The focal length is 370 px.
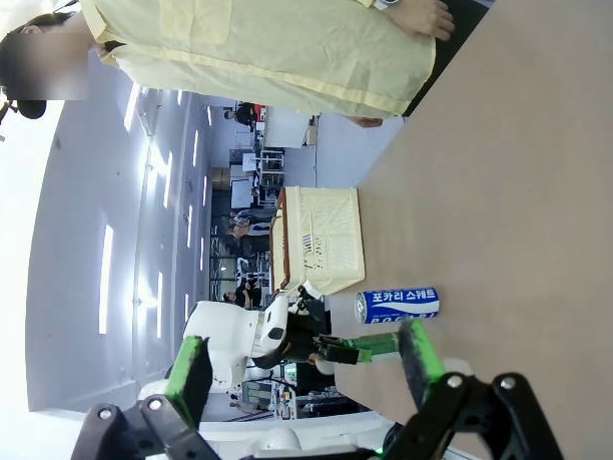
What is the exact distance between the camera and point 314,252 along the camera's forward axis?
31.87 inches

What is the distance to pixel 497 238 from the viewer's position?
391mm

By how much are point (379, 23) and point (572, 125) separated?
1.289 feet

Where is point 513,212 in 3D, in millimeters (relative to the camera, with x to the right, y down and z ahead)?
(229, -20, 360)

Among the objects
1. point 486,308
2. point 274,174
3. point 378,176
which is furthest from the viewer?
point 274,174

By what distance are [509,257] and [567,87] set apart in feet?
0.642

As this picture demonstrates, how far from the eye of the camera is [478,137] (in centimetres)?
42.1

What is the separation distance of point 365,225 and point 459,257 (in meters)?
0.396

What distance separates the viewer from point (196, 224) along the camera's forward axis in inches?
181.41

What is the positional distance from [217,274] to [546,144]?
4.591 m

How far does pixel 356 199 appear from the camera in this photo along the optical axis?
0.891 m

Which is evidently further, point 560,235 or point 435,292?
point 435,292

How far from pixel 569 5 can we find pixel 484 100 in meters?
0.180

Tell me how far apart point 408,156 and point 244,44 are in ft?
1.135

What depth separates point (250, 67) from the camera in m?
0.582

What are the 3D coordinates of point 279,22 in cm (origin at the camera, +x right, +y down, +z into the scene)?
(-4.2, -33.5, 52.6)

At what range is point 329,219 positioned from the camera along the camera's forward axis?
0.847 metres

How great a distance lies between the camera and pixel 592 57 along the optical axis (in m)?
0.221

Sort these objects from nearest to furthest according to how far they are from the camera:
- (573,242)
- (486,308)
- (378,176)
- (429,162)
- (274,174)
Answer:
(573,242) < (486,308) < (429,162) < (378,176) < (274,174)

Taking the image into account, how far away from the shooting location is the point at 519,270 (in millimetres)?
348

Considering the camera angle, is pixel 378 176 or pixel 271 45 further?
pixel 378 176

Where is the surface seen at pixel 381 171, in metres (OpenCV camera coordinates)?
(0.159, -0.124, 0.764)

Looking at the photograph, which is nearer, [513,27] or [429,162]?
[513,27]
